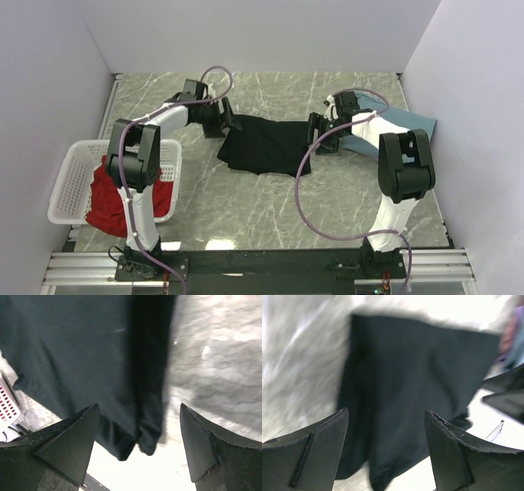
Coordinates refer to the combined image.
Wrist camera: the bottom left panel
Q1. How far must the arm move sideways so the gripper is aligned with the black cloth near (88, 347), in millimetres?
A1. Left: 38 mm

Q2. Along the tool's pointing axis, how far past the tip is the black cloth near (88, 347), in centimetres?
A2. 2.6 cm

